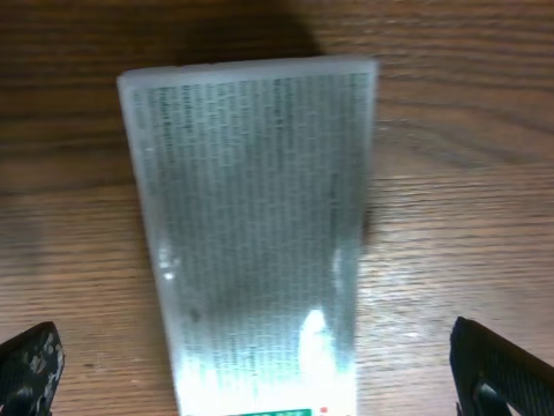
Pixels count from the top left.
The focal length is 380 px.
The surface at 159,254 is how far from the surface at 119,299 (cm)? A rough figure will do. Leave out the unit. Answer: 5
I need the actual distance from the surface at 162,341 to the surface at 177,214, not the on-screen one. (Unit: cm) A rough figure will do. Leave out the unit. Answer: 6
Is the surface at 493,235 further away from the camera than the surface at 177,214? Answer yes or no. Answer: yes
Give me the range from the camera to the surface at 119,299. (Unit: cm) A rough figure will do. Leave out the unit. Answer: 11
